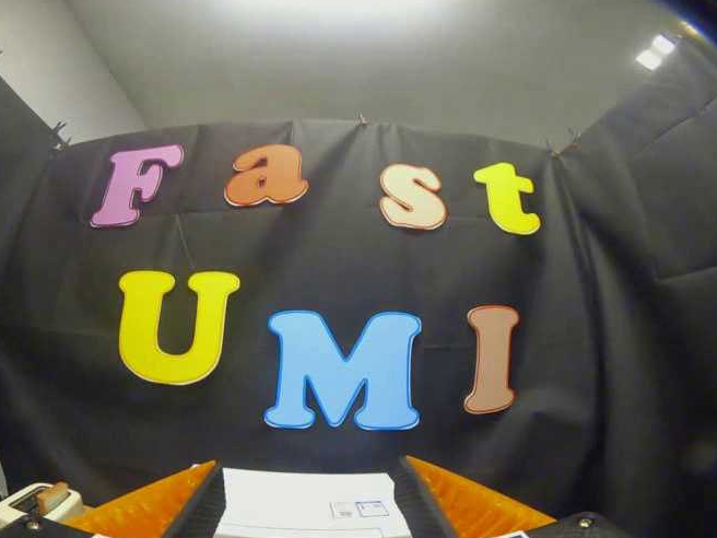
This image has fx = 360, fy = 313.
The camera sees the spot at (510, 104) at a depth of 1967 mm.
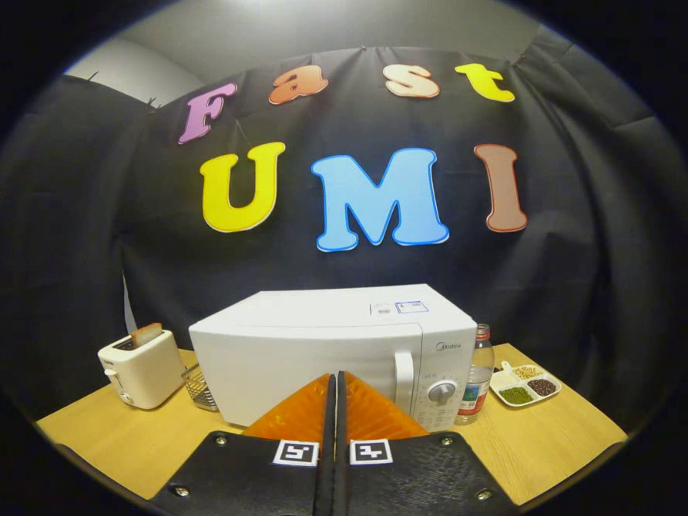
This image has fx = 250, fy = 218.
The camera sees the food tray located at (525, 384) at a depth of 362 mm.
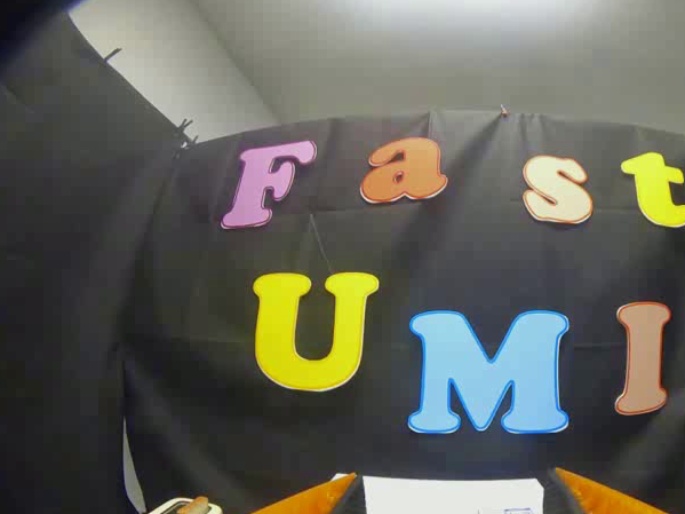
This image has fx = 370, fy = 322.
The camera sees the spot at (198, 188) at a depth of 1124 mm.
